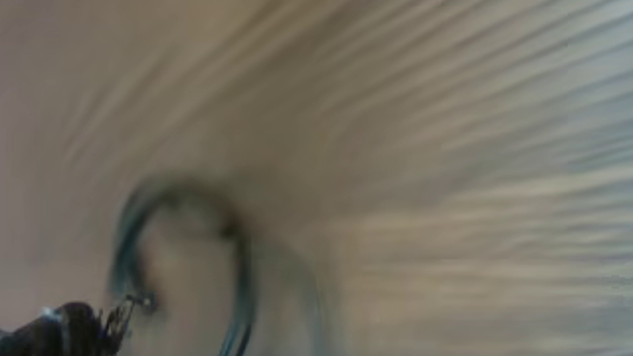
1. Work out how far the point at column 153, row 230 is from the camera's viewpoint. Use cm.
46.4 centimetres
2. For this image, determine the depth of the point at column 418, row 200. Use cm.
30.0 centimetres
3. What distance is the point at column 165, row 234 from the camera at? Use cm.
45.5 centimetres
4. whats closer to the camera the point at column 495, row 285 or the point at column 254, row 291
the point at column 495, row 285
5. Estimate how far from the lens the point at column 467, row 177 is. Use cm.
27.7 centimetres
